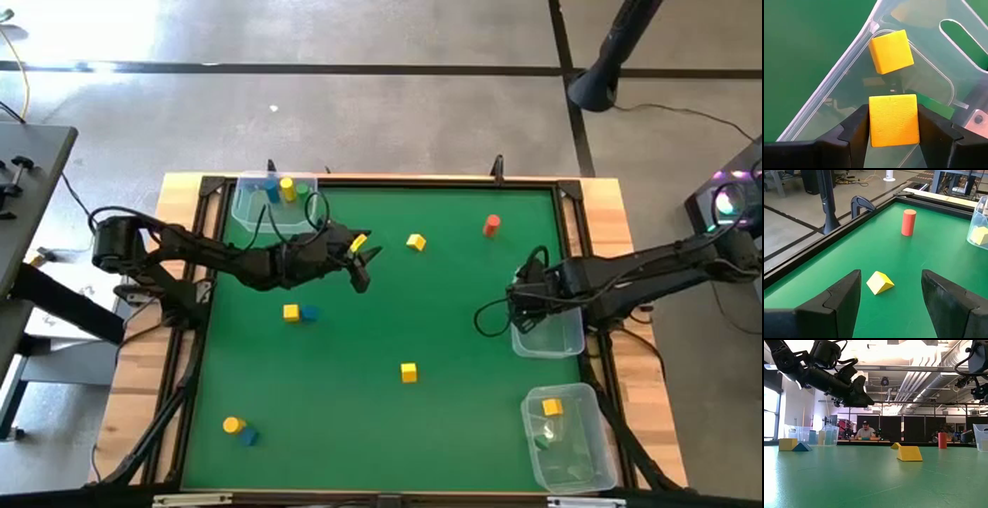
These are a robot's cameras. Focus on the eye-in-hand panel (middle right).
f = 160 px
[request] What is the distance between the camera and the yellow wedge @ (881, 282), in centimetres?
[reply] roughly 26.7 cm
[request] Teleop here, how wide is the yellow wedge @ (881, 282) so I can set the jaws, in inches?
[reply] roughly 1.4 in
